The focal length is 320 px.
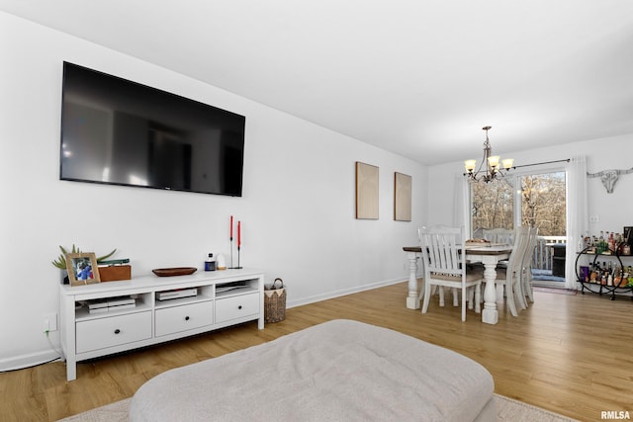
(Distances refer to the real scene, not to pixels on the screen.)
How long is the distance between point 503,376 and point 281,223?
8.56 ft

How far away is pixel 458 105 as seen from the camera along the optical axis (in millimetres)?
3676

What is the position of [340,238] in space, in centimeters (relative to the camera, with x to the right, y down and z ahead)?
(36, 41, 471)

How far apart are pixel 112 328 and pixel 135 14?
216 cm

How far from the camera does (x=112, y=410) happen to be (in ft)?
5.48

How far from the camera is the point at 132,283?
2355mm

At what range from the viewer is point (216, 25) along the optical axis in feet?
7.54

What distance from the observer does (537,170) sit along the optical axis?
5.61 metres

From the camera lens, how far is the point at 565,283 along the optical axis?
5234 millimetres

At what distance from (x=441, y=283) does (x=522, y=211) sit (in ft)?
11.0

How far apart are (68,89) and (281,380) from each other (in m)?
2.56

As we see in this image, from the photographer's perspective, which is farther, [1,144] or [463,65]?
[463,65]

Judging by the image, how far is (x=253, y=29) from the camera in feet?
7.67

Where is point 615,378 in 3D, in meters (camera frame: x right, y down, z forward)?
(1.92, 1.07, 2.05)

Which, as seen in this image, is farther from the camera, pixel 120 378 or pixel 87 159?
pixel 87 159

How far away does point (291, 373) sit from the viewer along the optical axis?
114 cm

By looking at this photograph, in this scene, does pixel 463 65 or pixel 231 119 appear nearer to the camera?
pixel 463 65

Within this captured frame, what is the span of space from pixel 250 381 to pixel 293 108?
3315 mm

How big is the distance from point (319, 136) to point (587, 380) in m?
3.62

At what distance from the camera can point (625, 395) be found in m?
1.83

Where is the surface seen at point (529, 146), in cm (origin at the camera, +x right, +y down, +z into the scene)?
(365, -110, 546)

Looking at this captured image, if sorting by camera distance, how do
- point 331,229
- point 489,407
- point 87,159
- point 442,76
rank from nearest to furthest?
1. point 489,407
2. point 87,159
3. point 442,76
4. point 331,229

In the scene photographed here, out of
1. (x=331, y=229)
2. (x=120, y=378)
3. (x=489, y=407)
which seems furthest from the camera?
(x=331, y=229)
